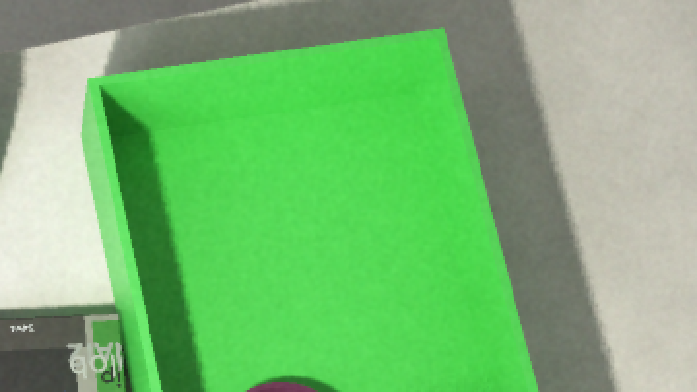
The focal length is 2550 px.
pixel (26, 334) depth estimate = 4.5 feet
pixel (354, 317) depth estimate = 4.7 feet
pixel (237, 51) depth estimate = 4.8 feet
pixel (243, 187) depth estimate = 4.7 feet
